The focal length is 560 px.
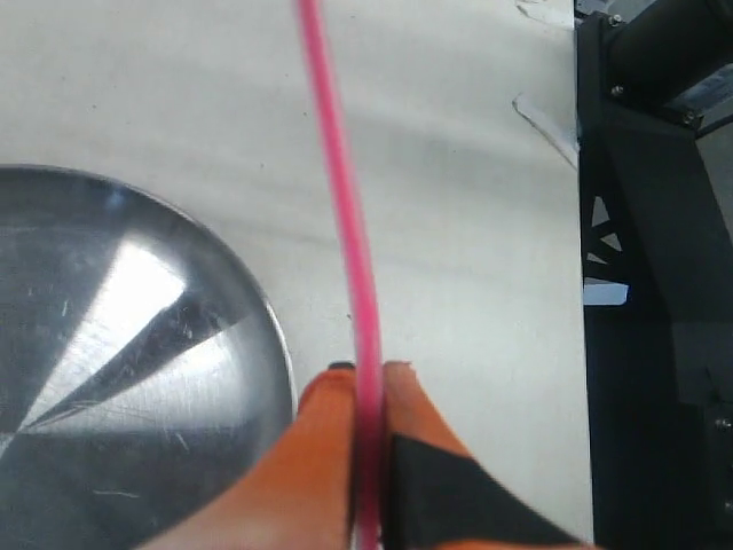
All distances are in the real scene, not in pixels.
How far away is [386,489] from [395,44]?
37.5 centimetres

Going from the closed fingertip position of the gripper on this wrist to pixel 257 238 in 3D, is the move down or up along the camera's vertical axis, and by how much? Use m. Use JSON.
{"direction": "up", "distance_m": 0.038}

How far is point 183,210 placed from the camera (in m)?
0.324

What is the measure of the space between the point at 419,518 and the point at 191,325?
0.849 feet

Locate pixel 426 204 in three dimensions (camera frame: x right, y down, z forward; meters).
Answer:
(0.041, -0.030, 0.377)

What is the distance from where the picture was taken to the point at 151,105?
33.9 cm

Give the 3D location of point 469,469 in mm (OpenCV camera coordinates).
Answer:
(14, 30, 77)

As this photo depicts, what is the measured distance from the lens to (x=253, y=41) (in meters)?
0.375

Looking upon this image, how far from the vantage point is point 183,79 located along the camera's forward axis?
1.150 feet

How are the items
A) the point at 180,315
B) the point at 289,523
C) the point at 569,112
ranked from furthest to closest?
the point at 569,112 > the point at 180,315 > the point at 289,523

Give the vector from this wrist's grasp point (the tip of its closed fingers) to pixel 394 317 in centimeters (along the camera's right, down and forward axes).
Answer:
(1.6, 1.0, 22.3)

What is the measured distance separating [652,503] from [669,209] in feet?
0.745

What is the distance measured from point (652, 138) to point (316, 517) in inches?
17.61

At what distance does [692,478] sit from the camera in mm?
374

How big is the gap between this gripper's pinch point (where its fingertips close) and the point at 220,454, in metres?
0.198

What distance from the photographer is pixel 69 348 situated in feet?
0.929

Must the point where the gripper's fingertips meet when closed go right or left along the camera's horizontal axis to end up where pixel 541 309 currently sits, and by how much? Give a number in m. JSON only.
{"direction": "right", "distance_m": 0.116}

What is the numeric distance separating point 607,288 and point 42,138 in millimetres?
487

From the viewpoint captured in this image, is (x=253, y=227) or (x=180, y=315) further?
(x=253, y=227)

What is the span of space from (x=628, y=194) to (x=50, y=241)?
40.4cm

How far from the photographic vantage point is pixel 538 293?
1.255 feet

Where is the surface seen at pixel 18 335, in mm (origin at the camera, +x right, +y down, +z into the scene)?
(-169, 42, 279)

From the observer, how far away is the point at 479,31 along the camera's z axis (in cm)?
44.3

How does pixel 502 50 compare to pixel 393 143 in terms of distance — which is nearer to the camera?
pixel 393 143

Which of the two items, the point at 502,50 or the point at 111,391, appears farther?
the point at 502,50

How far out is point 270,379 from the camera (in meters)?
0.300

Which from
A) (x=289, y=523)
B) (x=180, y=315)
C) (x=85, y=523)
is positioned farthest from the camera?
(x=180, y=315)
